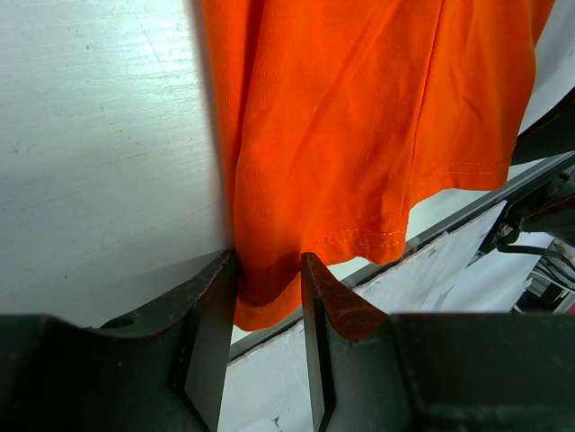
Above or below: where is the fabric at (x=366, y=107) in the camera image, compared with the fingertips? In the camera image, the fabric at (x=366, y=107) is above the fingertips.
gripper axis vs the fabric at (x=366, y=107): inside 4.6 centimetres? No.
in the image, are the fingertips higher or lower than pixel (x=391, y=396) In the image, the fingertips appear higher than pixel (x=391, y=396).
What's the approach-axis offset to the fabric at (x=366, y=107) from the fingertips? About 1.5 inches along the axis.
